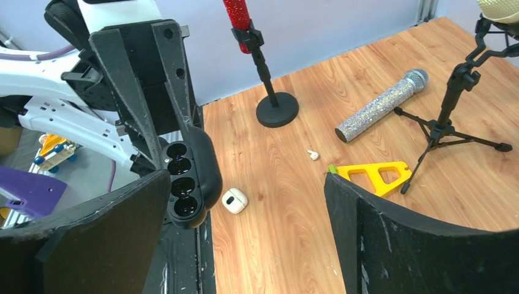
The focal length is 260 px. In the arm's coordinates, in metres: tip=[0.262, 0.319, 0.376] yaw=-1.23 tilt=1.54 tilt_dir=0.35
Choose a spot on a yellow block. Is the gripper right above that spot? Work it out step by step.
Yellow block: pixel (372, 168)
Going straight down, the gripper lands at: (314, 289)
Offset right in the picture ≈ 0.136 m
Offset up in the picture ≈ 0.194 m
Picture right, in the arm's axes = (cos(yaw), sin(yaw)) = (cos(-1.23), sin(-1.23)) = (0.334, -0.942)
Picture up, in the arm's axes = (-sin(yaw), cos(yaw)) = (0.942, 0.334)
Move = offset right * picture right + offset up * picture up = 0.136 * (0.334, -0.942) + 0.194 * (0.942, 0.334) = (0.228, -0.063) m
New position = tip + move = (0.262, 0.319) + (0.228, -0.063) = (0.490, 0.256) m
Distance to move = sqrt(0.228^2 + (-0.063)^2) = 0.237 m
Lined up (within 0.02 m)? 0.237 >= 0.02, so no
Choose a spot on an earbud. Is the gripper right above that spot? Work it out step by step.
Earbud: pixel (314, 155)
Going straight down, the gripper lands at: (314, 289)
Offset right in the picture ≈ 0.032 m
Offset up in the picture ≈ 0.250 m
Picture right, in the arm's axes = (cos(yaw), sin(yaw)) = (cos(-1.23), sin(-1.23)) = (0.334, -0.942)
Picture up, in the arm's axes = (-sin(yaw), cos(yaw)) = (0.942, 0.334)
Move = offset right * picture right + offset up * picture up = 0.032 * (0.334, -0.942) + 0.250 * (0.942, 0.334) = (0.246, 0.053) m
New position = tip + move = (0.262, 0.319) + (0.246, 0.053) = (0.508, 0.372) m
Distance to move = sqrt(0.246^2 + 0.053^2) = 0.252 m
Lined up (within 0.02 m)? 0.252 >= 0.02, so no
